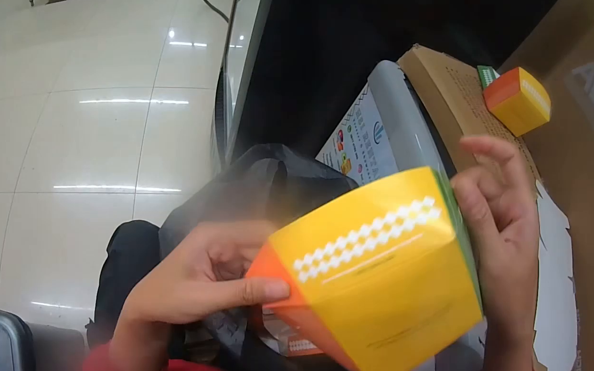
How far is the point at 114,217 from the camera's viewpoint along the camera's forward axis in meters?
0.965

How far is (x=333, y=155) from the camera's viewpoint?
2.167 feet

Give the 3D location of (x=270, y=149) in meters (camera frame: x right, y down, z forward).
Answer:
(-0.050, -0.068, 0.563)

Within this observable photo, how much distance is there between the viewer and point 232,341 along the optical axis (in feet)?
0.906

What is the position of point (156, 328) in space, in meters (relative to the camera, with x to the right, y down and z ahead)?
(-0.112, 0.115, 0.198)

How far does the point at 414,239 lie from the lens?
5.27 inches

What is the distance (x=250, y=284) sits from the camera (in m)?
0.169

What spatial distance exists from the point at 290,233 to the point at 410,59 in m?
0.440

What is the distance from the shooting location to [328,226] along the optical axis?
16.0cm

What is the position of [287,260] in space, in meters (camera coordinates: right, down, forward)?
(-0.005, 0.044, 0.170)

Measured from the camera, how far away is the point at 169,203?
3.534 ft

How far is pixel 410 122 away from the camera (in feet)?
1.435

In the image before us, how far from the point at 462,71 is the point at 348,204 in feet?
1.653

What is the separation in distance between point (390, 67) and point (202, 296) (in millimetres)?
484

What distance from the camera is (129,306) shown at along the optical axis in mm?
181
